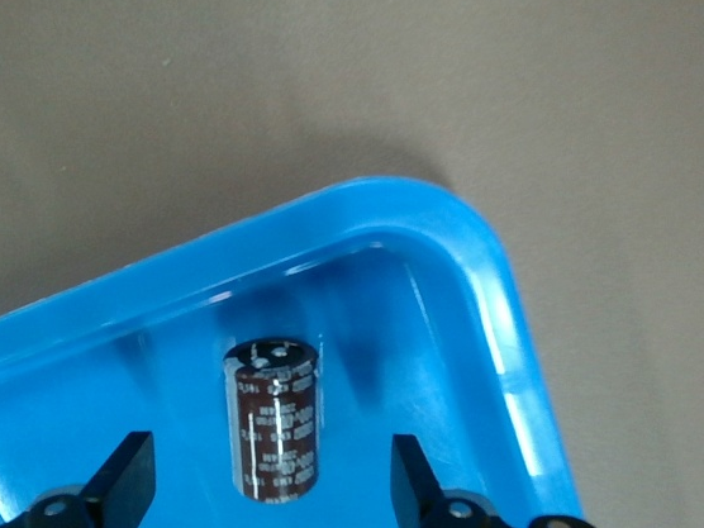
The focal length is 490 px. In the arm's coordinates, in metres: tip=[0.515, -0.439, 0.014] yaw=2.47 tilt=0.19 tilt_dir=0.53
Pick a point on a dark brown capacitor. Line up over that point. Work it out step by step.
Dark brown capacitor: pixel (272, 421)
Going straight down, the gripper lands at: (272, 468)
Error right in the picture ≈ 0.002 m
Error up in the picture ≈ 0.025 m
Picture right, in the arm's axes = (cos(yaw), sin(yaw)) = (cos(2.47), sin(2.47)) = (-0.783, 0.622)
Picture up, in the arm's axes = (-sin(yaw), cos(yaw)) = (-0.622, -0.783)
Move = error right · picture right + error up · picture up = 0.002 · (-0.783, 0.622) + 0.025 · (-0.622, -0.783) = (-0.017, -0.018) m
Target = tip + move = (0.515, -0.439) + (-0.017, -0.018) = (0.498, -0.457) m
Distance to move = √((-0.017)² + (-0.018)²) = 0.025 m
Lined up to begin with (within 0.02 m)? 0.025 ≥ 0.02, so no
